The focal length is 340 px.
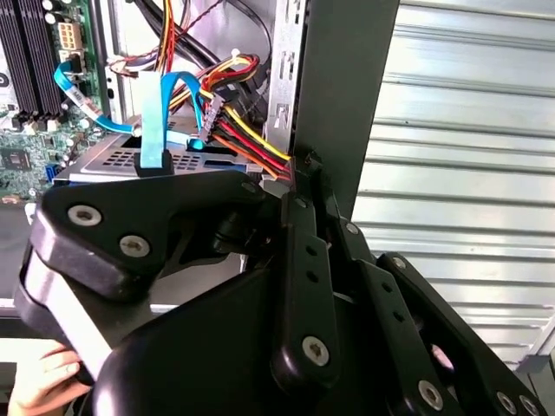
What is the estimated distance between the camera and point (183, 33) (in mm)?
240

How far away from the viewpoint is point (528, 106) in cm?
33.2

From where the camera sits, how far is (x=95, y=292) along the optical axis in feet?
0.225

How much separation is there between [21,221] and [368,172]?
1.129 ft

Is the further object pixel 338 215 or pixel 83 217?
pixel 338 215

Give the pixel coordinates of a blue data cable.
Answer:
[152,121]

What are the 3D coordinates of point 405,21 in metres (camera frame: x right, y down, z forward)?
(0.110, -0.159, 0.291)

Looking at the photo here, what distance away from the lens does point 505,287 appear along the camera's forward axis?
17.76 inches

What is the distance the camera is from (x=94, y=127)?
306mm

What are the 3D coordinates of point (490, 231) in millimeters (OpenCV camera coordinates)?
(256, 30, 406)

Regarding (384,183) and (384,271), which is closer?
(384,271)

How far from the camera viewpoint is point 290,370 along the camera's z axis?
60 mm

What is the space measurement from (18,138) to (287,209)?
31.3 centimetres

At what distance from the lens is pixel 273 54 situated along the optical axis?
14.7cm

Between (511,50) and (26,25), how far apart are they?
15.99 inches

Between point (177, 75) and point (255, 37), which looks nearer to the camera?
point (177, 75)

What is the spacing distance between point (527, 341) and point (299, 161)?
551mm

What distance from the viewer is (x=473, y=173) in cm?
36.8
